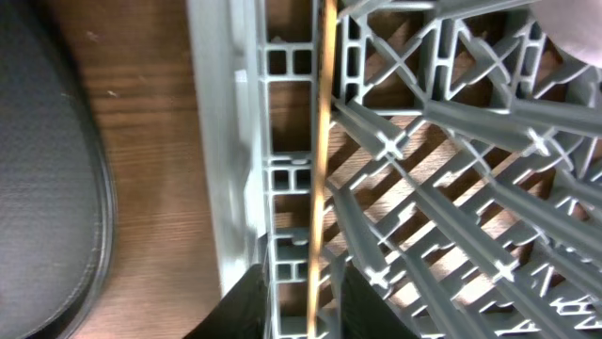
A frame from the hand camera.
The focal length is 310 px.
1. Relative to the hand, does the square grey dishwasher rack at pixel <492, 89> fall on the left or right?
right
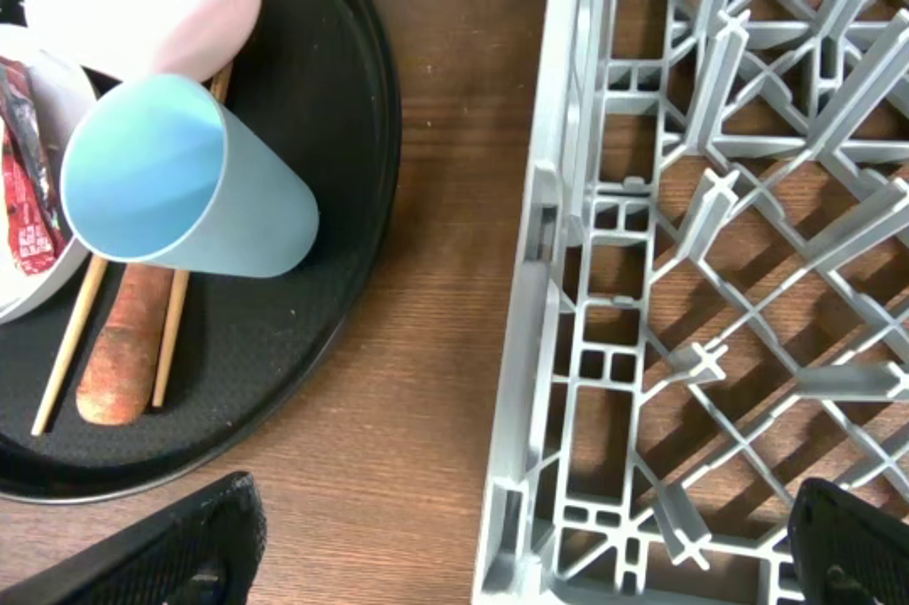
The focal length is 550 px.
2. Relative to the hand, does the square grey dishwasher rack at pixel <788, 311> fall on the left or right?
right
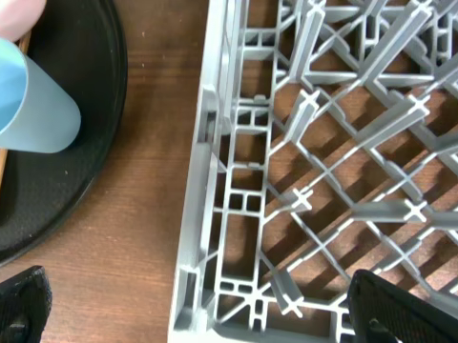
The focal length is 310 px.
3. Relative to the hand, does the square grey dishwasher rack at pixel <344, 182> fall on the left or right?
right
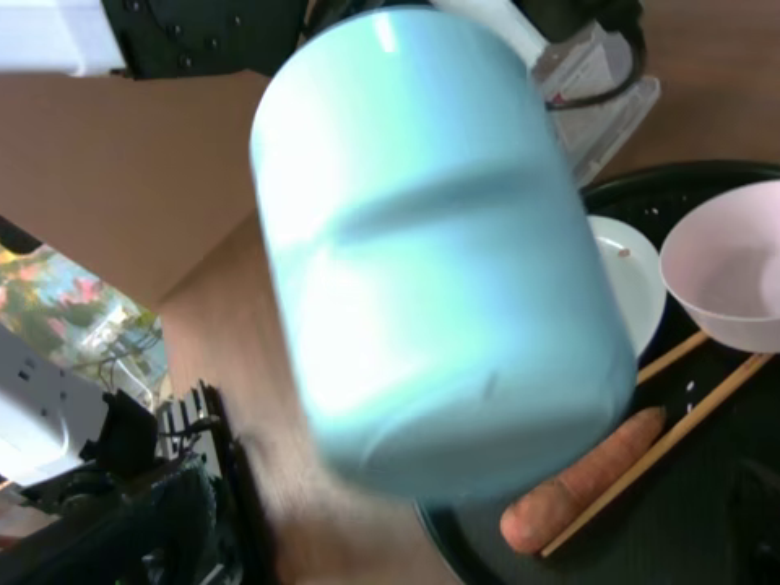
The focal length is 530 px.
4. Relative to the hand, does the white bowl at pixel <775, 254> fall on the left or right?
right
